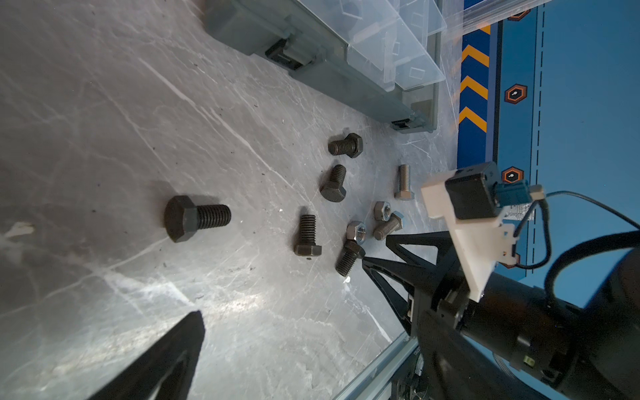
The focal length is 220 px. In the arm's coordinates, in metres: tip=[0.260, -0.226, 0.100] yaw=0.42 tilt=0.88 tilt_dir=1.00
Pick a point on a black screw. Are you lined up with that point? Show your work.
Black screw: pixel (187, 217)
Going straight down, the gripper lands at: (219, 271)
Error right in the picture ~ -0.026 m
Error up in the picture ~ 0.039 m
Picture right, in the arm's axes = (cos(yaw), sin(yaw)) = (cos(0.42), sin(0.42)) = (0.913, 0.408)
Picture up, in the arm's axes = (-sin(yaw), cos(yaw)) = (-0.408, 0.913)
Move = error right * picture right + error up * picture up = -0.026 * (0.913, 0.408) + 0.039 * (-0.408, 0.913) = (-0.040, 0.025) m
Goal = tip + move = (0.260, -0.226) + (-0.040, 0.025) = (0.220, -0.201) m
Length of the move = sqrt((-0.040)**2 + 0.025**2) = 0.047 m
Lined up (within 0.02 m)? 0.047 >= 0.02, so no
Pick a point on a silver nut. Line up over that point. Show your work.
Silver nut: pixel (383, 207)
Going straight down, the gripper lands at: (219, 271)
Error right in the picture ~ 0.210 m
Error up in the picture ~ 0.030 m
Picture right, in the arm's axes = (cos(yaw), sin(yaw)) = (cos(0.42), sin(0.42)) = (0.913, 0.408)
Picture up, in the arm's axes = (-sin(yaw), cos(yaw)) = (-0.408, 0.913)
Move = error right * picture right + error up * picture up = 0.210 * (0.913, 0.408) + 0.030 * (-0.408, 0.913) = (0.179, 0.113) m
Goal = tip + move = (0.260, -0.226) + (0.179, 0.113) = (0.439, -0.113) m
Length of the move = sqrt(0.179**2 + 0.113**2) = 0.212 m
Lined up before moving (within 0.02 m)? 0.212 >= 0.02, so no
